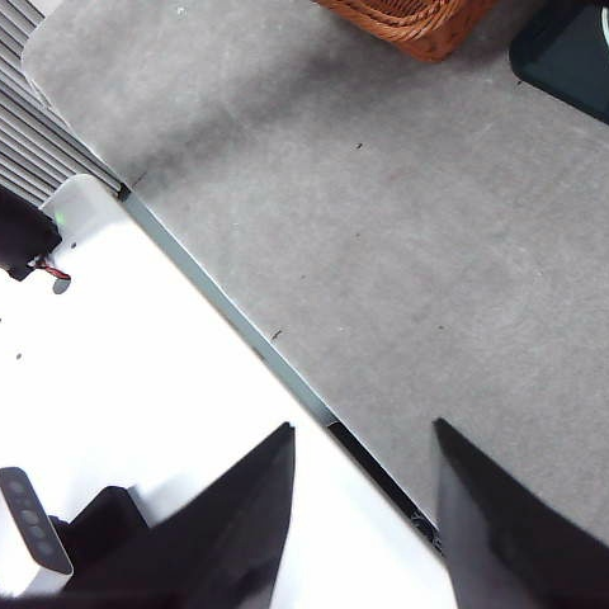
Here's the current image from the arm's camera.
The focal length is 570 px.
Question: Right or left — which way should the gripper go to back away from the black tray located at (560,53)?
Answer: left

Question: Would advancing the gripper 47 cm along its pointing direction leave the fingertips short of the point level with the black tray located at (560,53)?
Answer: Nope

